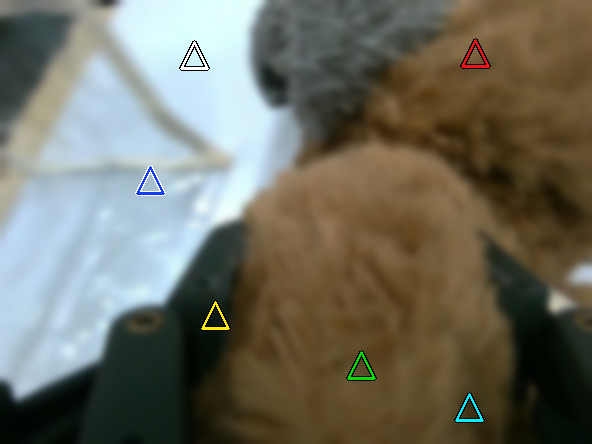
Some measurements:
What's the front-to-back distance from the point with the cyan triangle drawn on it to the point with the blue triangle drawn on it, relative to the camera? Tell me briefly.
Around 24.5 centimetres deeper.
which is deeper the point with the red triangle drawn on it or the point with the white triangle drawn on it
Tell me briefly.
The farther one is the point with the white triangle drawn on it.
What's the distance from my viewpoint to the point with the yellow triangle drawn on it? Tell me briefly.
It's about 7.5 centimetres away.
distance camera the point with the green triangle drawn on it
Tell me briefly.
Roughly 6.8 centimetres.
